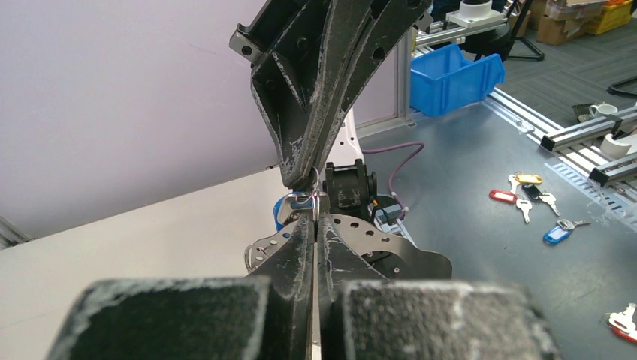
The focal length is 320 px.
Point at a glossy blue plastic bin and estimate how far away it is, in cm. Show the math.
Position in the image: (454, 82)
Opposite edges: (411, 93), (499, 58)
Span in pixels = √((499 - 411)² + (93 - 58)²) = 95 px
Actual span ≈ 23.1 cm
Distance = focal length · actual span / span in pixels = 320 · 23.1 / 95 = 77.8 cm
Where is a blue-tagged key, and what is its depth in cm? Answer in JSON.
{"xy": [560, 232], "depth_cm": 53.4}
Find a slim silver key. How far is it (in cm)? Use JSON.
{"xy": [511, 176], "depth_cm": 65.0}
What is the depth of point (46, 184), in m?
0.737
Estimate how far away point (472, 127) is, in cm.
79.2
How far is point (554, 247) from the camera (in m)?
0.523
